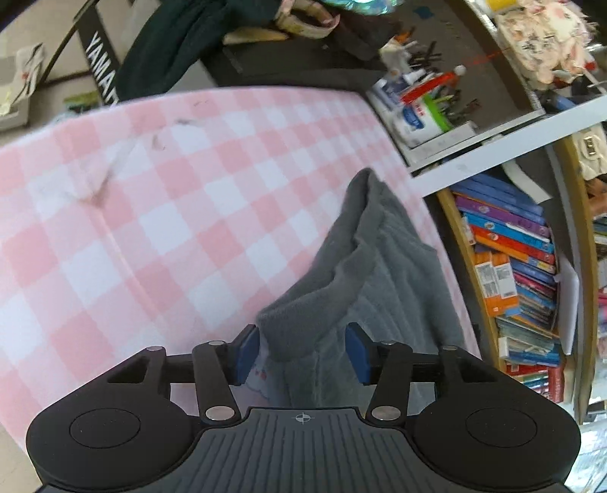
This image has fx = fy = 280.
Query: Work out how far the raised garment at (383, 273) is from the camera's viewpoint.
A) 0.508 meters B) 0.962 meters C) 0.268 meters
Result: C
Query: How far from the camera would you say the surface at (283, 43) is?
A) 0.066 meters B) 0.034 meters C) 0.131 meters D) 0.260 meters
Result: D
Query: what's the real distance the surface at (195, 45) to the raised garment at (383, 273)
A) 0.300 meters B) 0.620 meters C) 1.283 meters
Result: A
Query: Which is closer to the camera if you compare the surface at (407, 175) and the surface at (214, 190)?
A) the surface at (407, 175) B) the surface at (214, 190)
Result: B
Query: Work out how far the surface at (412, 91) is from the surface at (407, 175).
A) 0.596 meters B) 0.310 meters C) 0.162 meters
Result: C
Query: the depth at the surface at (412, 91)?
A) 0.418 meters B) 0.199 meters
Result: A
